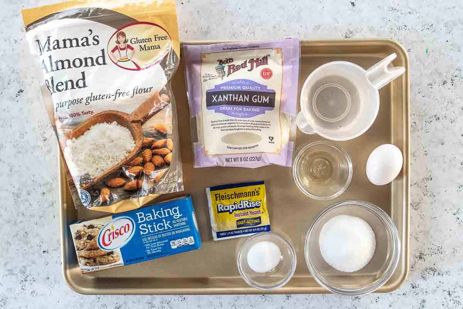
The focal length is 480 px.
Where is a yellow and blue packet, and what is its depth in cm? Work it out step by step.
Position in the image: (238, 209)
Endpoints: (209, 214), (266, 204)
Apparent span = √((266 - 209)² + (214 - 204)²) = 58 px
Real span ≈ 7.8 cm
Distance = focal length · real span / apparent span = 480 · 7.8 / 58 = 64.6 cm
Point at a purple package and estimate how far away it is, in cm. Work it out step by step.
Position in the image: (242, 102)
Endpoints: (239, 165), (247, 41)
Apparent span = √((247 - 239)² + (165 - 41)²) = 124 px
Real span ≈ 16.2 cm
Distance = focal length · real span / apparent span = 480 · 16.2 / 124 = 62.7 cm
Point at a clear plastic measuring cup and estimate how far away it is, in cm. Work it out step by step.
Position in the image: (343, 97)
Endpoints: (299, 127), (396, 56)
Apparent span = √((396 - 299)² + (127 - 56)²) = 120 px
Real span ≈ 15.1 cm
Distance = focal length · real span / apparent span = 480 · 15.1 / 120 = 60.4 cm
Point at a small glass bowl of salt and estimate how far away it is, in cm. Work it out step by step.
Position in the image: (352, 248)
Endpoints: (320, 284), (384, 212)
Apparent span = √((384 - 320)² + (284 - 212)²) = 96 px
Real span ≈ 12.5 cm
Distance = focal length · real span / apparent span = 480 · 12.5 / 96 = 62.5 cm
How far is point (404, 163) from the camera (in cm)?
63.8
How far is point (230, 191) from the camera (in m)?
0.64
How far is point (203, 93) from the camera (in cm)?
62.4
